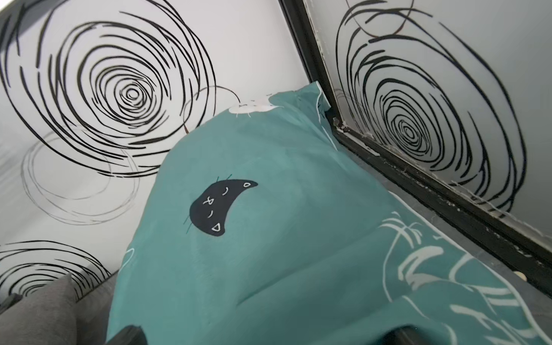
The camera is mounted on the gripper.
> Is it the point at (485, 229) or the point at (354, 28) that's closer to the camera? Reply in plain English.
Closer: the point at (485, 229)
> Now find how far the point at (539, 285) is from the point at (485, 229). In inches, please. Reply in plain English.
roughly 3.1 inches
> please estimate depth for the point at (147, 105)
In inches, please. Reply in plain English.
19.0 inches or so.
